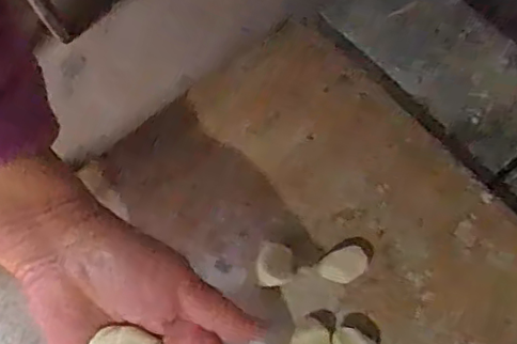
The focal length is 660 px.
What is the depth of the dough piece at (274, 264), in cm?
43.7
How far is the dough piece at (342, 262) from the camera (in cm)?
43.5
